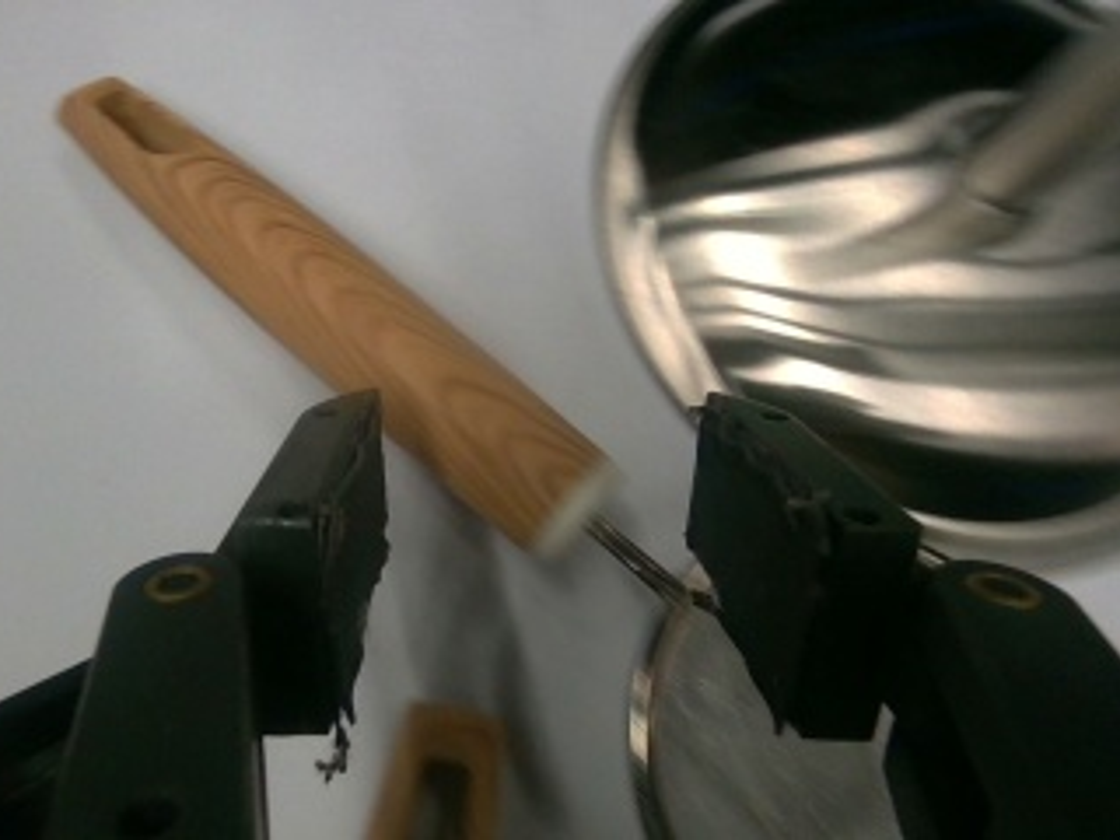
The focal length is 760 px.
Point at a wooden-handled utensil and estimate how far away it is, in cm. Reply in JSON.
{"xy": [337, 316], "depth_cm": 12.9}
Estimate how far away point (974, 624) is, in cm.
6.3
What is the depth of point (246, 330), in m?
0.14
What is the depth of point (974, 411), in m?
0.15
